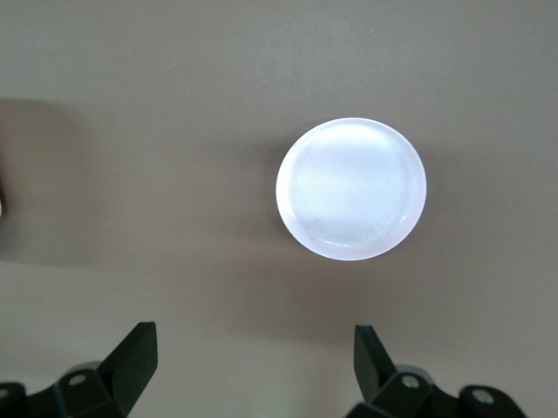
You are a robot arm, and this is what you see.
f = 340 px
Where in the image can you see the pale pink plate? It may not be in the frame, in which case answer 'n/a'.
(352, 187)
